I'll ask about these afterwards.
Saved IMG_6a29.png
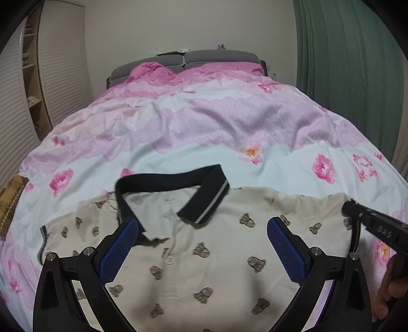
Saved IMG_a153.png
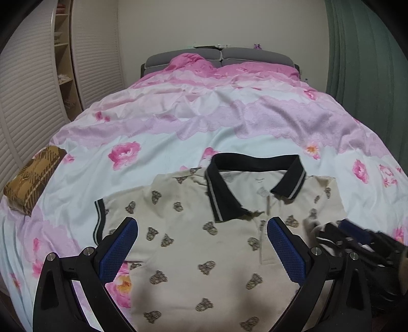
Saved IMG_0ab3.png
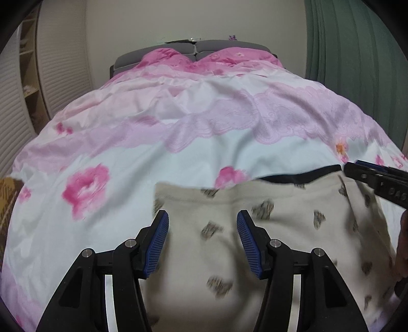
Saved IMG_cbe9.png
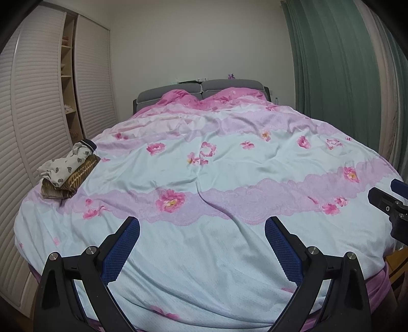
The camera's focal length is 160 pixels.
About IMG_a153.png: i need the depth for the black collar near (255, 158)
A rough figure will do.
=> The black collar near (255, 158) sits about 27 centimeters away.
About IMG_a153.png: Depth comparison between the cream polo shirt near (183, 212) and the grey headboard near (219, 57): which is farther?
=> The grey headboard lies farther out.
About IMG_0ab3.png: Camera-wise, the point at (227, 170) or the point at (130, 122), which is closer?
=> Closer: the point at (227, 170)
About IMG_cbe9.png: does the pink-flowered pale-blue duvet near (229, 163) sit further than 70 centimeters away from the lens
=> No.
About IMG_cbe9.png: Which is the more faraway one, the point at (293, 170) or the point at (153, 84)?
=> the point at (153, 84)
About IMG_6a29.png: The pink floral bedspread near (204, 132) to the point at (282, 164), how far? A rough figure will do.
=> Best guess: 17 centimeters.
